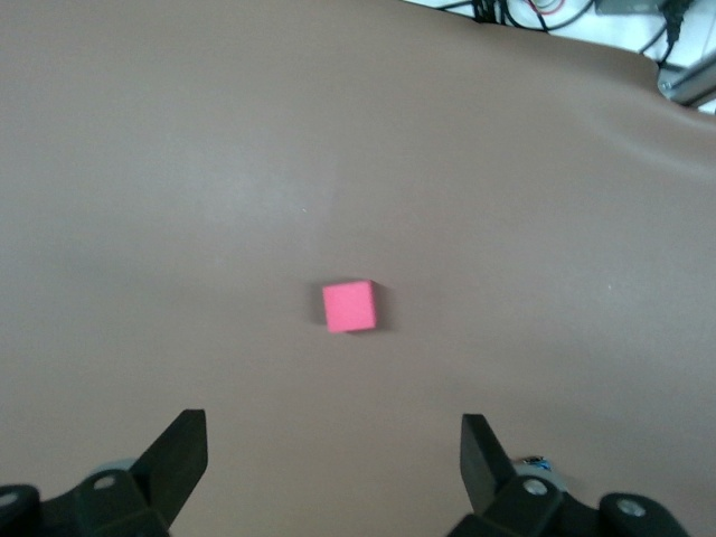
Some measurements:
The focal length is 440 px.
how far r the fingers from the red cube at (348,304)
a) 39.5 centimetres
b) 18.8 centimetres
a
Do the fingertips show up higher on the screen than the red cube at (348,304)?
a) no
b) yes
a
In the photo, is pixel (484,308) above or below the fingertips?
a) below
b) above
b
